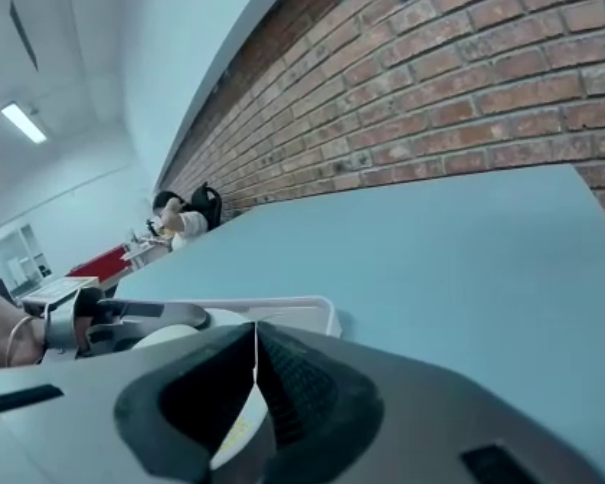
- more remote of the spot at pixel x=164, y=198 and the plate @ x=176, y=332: spot at pixel x=164, y=198
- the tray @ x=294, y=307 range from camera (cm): 24.1
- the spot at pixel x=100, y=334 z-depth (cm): 12.5
